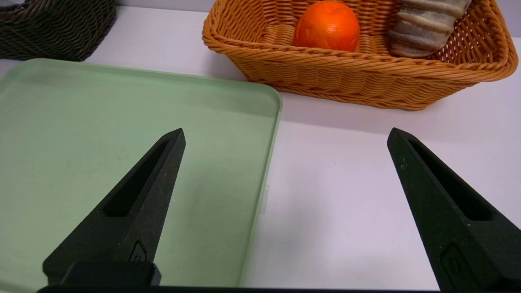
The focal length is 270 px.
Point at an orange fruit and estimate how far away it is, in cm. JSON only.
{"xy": [327, 25], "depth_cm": 27.9}
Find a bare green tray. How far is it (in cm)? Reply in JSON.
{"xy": [102, 122], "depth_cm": 31.9}
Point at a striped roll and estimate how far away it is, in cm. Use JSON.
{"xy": [423, 24], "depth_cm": 29.6}
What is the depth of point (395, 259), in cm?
22.7
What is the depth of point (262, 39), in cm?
37.9
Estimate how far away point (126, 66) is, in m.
0.38
